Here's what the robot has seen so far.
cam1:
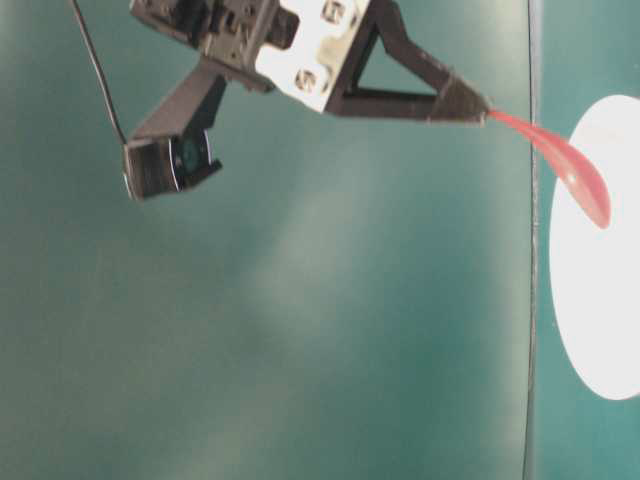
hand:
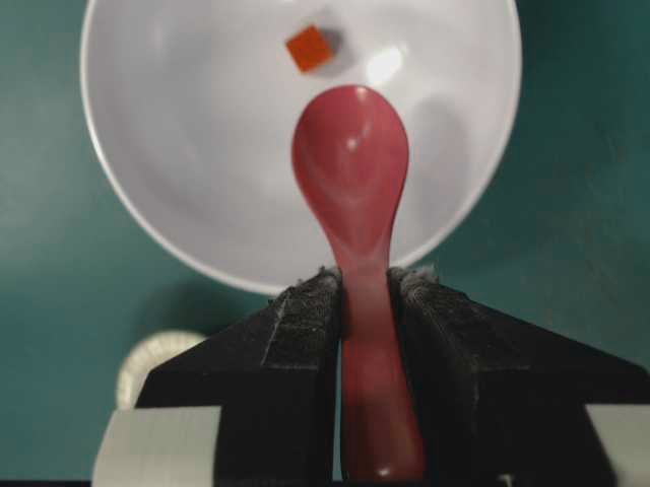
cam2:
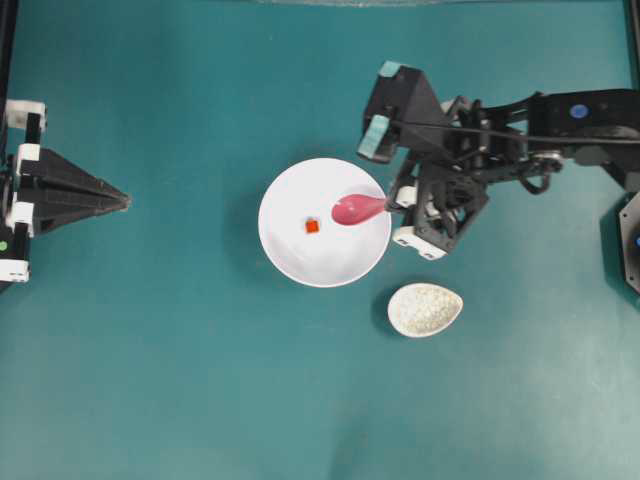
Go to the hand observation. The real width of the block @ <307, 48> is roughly 1.4 cm.
